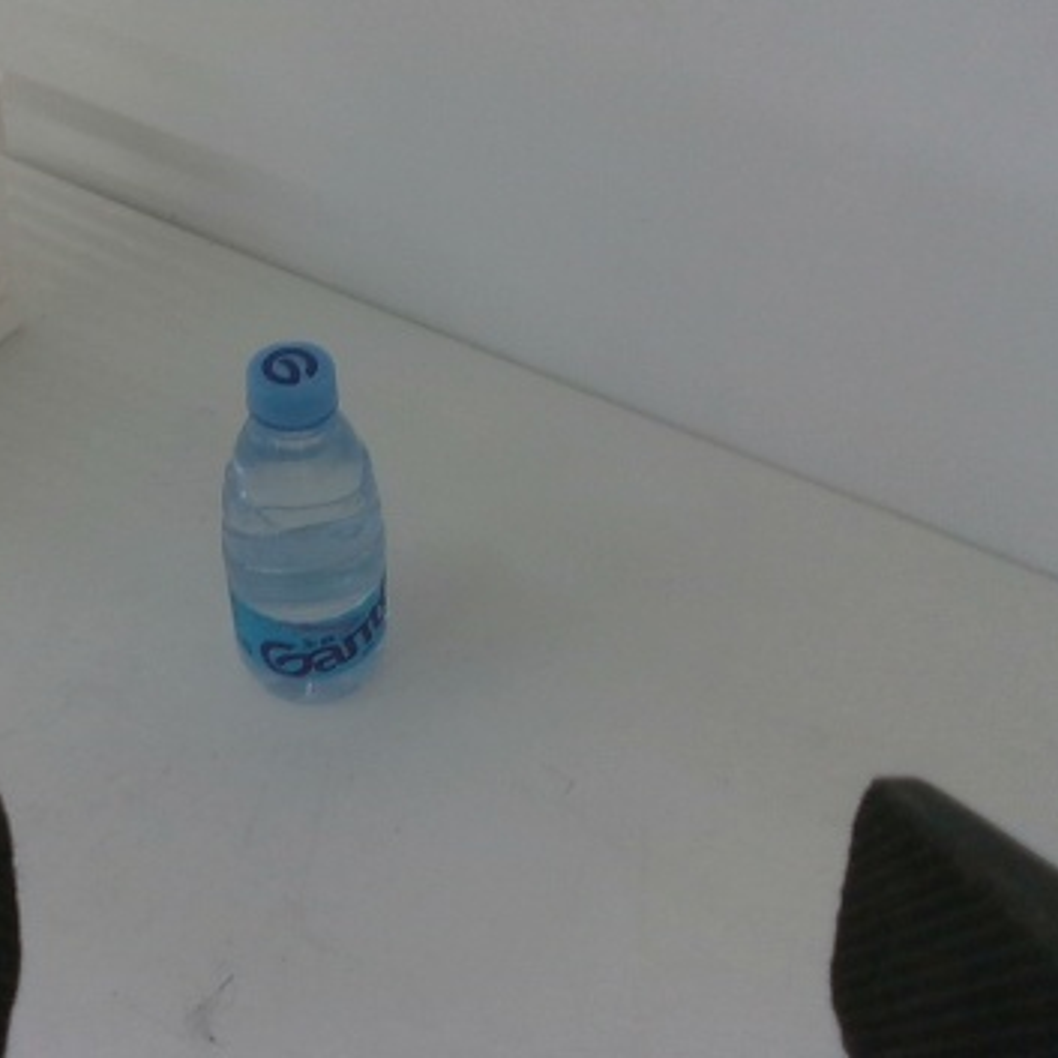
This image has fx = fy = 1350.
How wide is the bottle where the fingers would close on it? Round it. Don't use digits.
six centimetres

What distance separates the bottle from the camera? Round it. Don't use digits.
fifty centimetres

